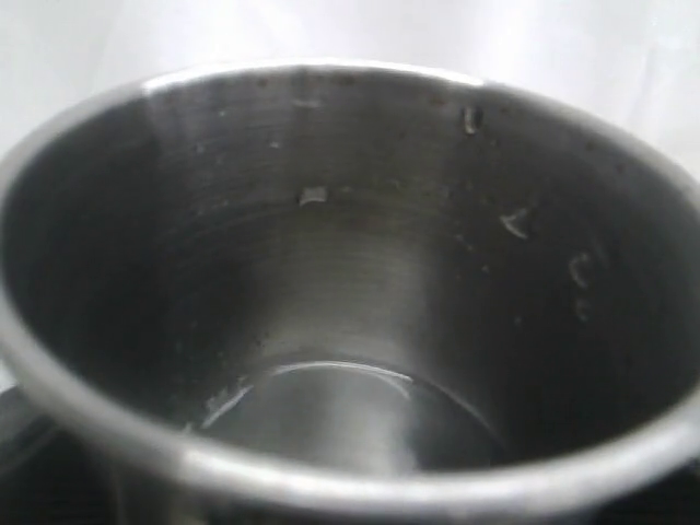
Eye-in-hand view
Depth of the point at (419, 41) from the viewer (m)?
Approx. 0.261 m
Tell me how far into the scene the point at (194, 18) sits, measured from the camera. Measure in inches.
Approx. 8.6 in
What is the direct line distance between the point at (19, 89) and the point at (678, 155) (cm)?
Approx. 39.3 cm
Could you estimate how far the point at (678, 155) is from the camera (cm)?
Approx. 37.7 cm
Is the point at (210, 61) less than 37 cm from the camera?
Yes
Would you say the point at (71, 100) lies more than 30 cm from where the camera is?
No
